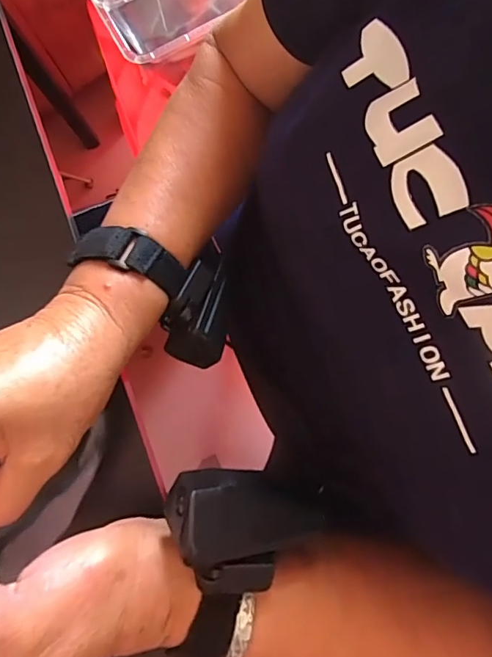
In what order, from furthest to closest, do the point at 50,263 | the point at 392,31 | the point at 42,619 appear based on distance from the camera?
the point at 50,263
the point at 42,619
the point at 392,31

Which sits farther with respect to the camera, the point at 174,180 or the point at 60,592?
the point at 174,180

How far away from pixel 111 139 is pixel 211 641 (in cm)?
108.9

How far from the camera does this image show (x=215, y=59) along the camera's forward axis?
0.290 meters

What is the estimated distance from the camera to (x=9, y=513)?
25.5 centimetres

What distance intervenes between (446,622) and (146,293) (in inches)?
8.46

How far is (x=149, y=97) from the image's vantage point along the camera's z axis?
64.3 cm

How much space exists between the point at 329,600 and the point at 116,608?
3.82 inches

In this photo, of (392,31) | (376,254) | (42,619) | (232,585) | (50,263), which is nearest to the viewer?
(392,31)

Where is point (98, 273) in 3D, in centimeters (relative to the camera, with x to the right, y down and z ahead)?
(-8.0, -3.3, 27.3)

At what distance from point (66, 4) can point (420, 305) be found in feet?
3.121

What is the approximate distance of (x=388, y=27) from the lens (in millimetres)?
161

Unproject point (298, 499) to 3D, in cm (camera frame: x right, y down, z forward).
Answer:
(2.4, 7.3, 25.5)

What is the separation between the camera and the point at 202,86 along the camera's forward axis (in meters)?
0.294

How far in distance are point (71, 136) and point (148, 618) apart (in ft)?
3.397

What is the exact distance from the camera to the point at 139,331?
0.281 meters

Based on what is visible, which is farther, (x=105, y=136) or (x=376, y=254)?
(x=105, y=136)

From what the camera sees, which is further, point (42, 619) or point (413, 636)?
point (413, 636)

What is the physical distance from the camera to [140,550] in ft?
0.838

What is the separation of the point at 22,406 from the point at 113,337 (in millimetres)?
54

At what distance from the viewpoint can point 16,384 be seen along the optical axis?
232 mm

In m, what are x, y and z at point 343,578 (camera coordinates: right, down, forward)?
(0.048, 0.115, 0.278)

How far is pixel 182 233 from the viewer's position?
292 mm
